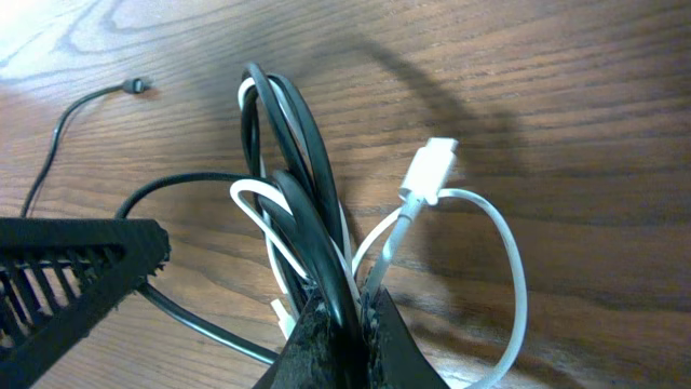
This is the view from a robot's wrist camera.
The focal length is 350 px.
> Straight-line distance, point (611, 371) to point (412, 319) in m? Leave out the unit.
0.063
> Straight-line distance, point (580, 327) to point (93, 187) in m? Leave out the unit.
0.327
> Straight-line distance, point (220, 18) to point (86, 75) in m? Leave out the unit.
0.182
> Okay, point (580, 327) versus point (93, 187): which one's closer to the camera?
point (580, 327)
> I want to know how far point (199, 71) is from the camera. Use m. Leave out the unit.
0.243
